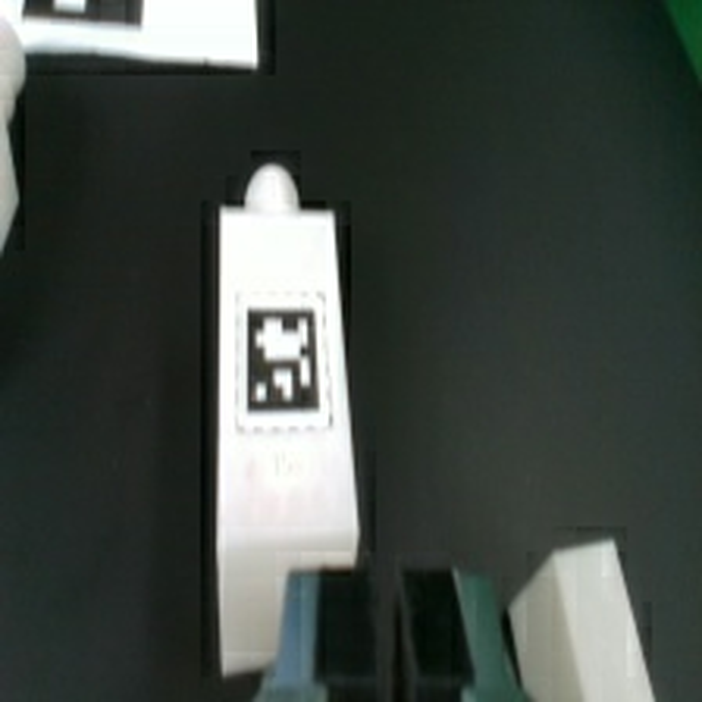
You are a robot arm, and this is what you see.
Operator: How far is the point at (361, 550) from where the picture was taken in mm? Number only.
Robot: 159
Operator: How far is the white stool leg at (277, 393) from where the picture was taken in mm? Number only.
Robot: 139
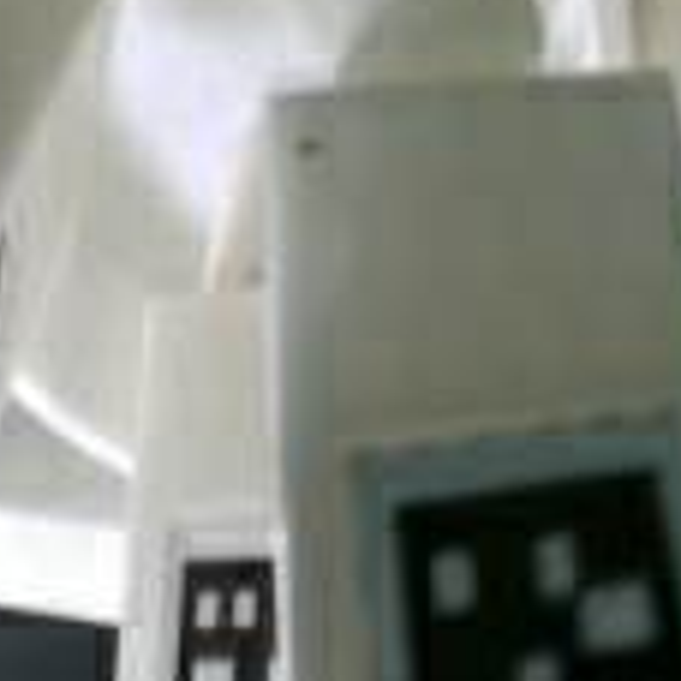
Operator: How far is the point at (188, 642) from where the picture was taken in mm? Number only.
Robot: 126
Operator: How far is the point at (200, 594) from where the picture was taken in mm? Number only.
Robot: 127
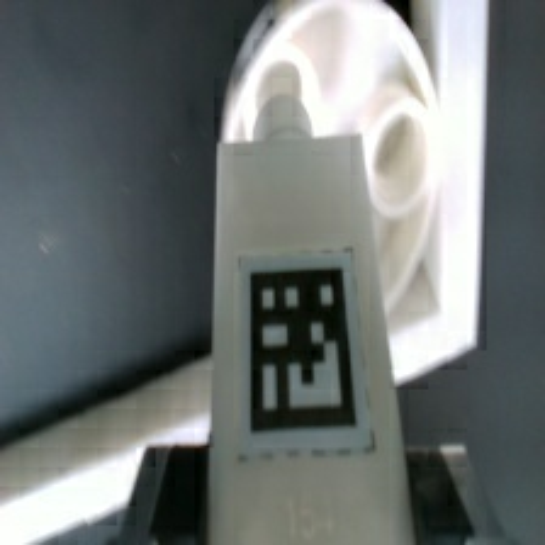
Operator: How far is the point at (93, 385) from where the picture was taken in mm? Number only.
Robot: 225
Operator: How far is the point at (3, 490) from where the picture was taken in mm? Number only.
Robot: 210
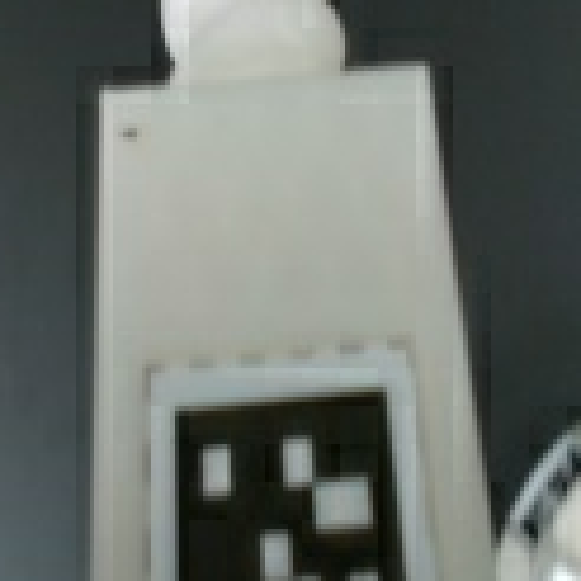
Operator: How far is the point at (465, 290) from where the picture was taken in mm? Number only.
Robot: 235
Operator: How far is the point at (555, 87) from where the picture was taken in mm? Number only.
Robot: 235
